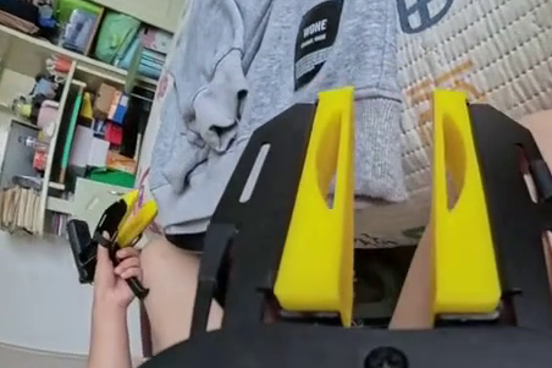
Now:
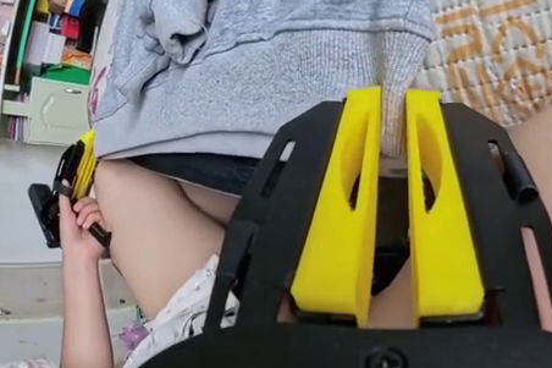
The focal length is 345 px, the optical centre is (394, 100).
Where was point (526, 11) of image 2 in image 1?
[467, 73]
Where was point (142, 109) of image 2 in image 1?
[186, 194]
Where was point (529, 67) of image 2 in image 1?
hidden
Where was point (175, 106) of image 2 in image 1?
[214, 189]
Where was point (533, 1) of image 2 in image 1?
[470, 65]
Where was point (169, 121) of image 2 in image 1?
[209, 201]
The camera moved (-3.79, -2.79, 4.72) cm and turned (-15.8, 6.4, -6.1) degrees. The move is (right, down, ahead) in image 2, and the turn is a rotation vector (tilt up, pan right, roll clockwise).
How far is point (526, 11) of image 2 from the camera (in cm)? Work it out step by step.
Match in image 1: (467, 73)
Lens distortion: too large to triangulate
Depth ≈ 15.9 cm
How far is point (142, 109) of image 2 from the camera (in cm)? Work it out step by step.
Match in image 1: (186, 194)
Lens distortion: too large to triangulate
Depth ≈ 34.5 cm
